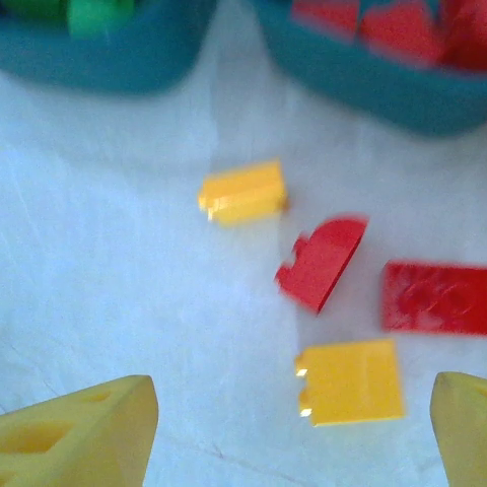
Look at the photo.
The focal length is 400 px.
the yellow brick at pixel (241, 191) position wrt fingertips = Left by 2.3 cm, up by 1.2 cm, forward by 11.2 cm.
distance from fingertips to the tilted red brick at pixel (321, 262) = 8.9 cm.
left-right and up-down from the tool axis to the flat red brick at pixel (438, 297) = Right by 6.6 cm, down by 2.7 cm.
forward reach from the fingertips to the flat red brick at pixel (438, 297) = 8.1 cm.
